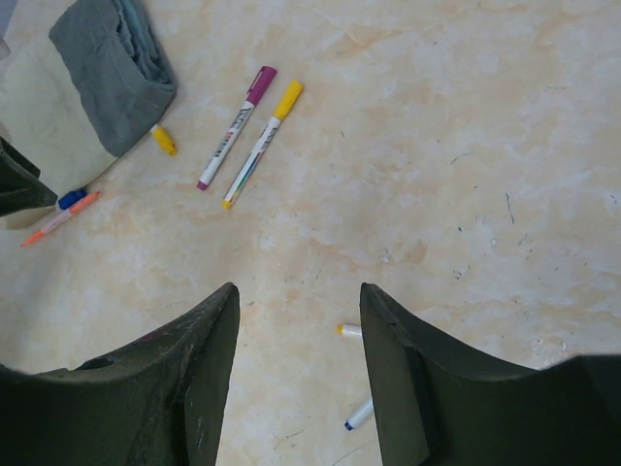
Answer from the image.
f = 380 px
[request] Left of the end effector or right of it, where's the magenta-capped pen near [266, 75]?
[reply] left
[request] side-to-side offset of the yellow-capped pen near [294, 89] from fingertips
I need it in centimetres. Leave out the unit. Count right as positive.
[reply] -1.1
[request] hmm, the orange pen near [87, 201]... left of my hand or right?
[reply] left
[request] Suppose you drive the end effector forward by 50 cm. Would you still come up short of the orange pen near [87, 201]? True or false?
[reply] False.
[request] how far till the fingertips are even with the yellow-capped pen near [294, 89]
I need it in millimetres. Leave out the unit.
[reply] 257
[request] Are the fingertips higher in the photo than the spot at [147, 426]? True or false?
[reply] True.
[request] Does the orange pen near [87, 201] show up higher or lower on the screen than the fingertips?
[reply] Higher.
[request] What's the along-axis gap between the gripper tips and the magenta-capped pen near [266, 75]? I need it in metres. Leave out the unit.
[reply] 0.282
